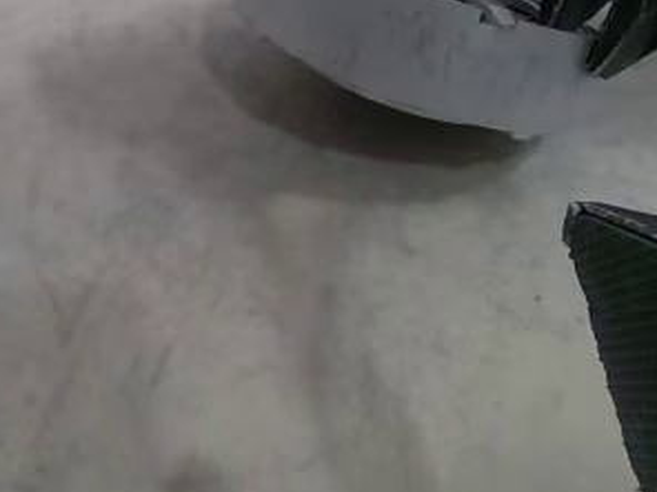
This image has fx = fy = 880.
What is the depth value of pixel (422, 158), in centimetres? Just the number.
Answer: 21.6
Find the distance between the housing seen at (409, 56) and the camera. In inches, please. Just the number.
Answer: 7.1
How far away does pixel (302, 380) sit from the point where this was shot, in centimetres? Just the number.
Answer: 16.7
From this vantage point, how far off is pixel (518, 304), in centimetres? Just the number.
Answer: 18.7
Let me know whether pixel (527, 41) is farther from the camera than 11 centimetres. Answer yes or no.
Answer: Yes
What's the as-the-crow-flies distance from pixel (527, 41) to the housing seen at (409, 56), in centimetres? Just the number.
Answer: 2.4
